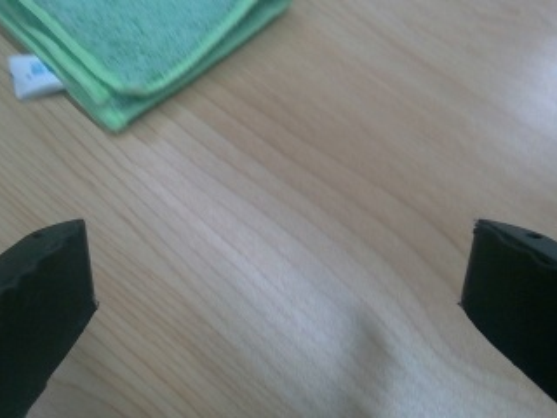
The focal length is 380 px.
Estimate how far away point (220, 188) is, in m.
0.150
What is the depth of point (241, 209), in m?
0.146
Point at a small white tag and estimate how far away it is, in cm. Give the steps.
Position in the image: (37, 82)
Edges: (31, 55), (40, 96)
Size in pixels = √((40 − 31)² + (96 − 55)²) = 42 px
True size ≈ 2.0 cm
Distance from the camera = focal length × true size / size in pixels = 380 × 2.0 / 42 = 18.1 cm
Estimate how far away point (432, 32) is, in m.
0.199
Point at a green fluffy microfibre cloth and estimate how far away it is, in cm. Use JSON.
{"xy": [124, 47], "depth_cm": 16.1}
